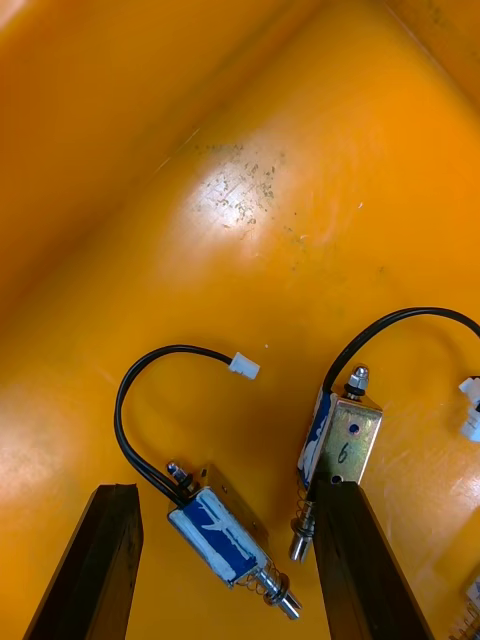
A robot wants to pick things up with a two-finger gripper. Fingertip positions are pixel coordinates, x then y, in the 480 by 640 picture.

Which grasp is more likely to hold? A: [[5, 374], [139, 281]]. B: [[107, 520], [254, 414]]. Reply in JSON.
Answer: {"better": "B", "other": "misses"}

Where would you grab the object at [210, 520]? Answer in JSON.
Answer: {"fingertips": [[151, 530], [259, 461]]}

